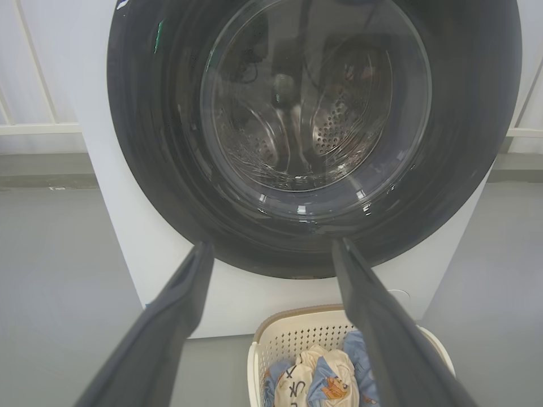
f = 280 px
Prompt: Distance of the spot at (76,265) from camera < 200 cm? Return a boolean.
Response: true

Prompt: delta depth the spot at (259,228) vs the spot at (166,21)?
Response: It's 12.7 cm deeper.

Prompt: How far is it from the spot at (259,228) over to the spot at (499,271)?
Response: Just about 81.1 cm.

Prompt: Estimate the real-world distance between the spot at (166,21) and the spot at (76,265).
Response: approx 77.5 cm

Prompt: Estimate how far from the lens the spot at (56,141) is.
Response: 130.3 cm or so.

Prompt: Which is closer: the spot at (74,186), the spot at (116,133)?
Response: Going with the spot at (116,133).

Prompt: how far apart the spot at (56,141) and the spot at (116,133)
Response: That's roughly 127.4 cm.

